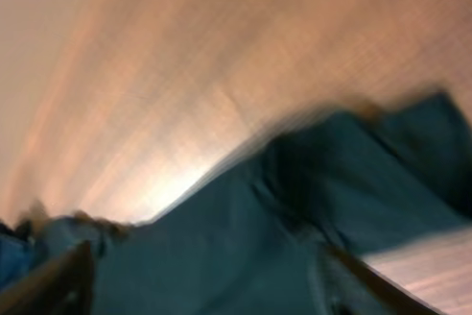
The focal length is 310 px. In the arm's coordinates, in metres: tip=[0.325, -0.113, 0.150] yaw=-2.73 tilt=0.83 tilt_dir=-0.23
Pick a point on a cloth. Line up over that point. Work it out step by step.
Cloth: at (357, 184)
Going straight down, the gripper lands at: (362, 197)
Offset right in the picture ≈ -0.004 m
Offset up in the picture ≈ 0.009 m
Picture right, in the arm's axes = (cos(yaw), sin(yaw)) = (cos(-2.73), sin(-2.73)) = (-0.916, -0.400)
Picture up, in the arm's axes = (-sin(yaw), cos(yaw)) = (0.400, -0.916)
Move = offset right × picture right + offset up × picture up = -0.004 × (-0.916, -0.400) + 0.009 × (0.400, -0.916) = (0.007, -0.007) m
Target = tip + move = (0.325, -0.113) + (0.007, -0.007) = (0.332, -0.120) m
Length of the move = √(0.007² + (-0.007)²) = 0.010 m
Lined up before moving (within 0.02 m)? 0.010 < 0.02, so yes
